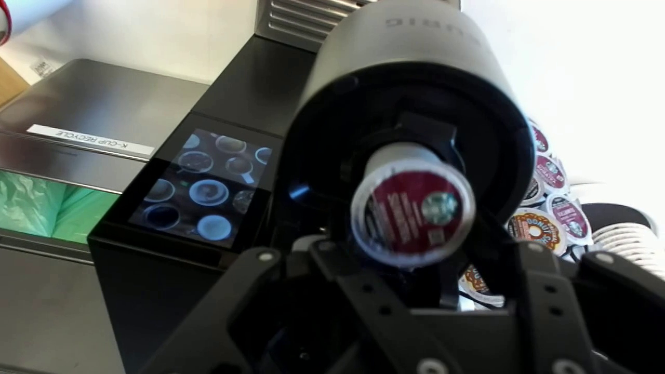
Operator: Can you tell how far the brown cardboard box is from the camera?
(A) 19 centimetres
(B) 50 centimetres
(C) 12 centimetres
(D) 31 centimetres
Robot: B
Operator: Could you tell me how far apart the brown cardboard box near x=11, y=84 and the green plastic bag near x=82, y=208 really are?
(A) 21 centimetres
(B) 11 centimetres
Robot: A
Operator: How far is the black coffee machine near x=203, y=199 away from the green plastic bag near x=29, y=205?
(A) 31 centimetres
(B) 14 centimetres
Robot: A
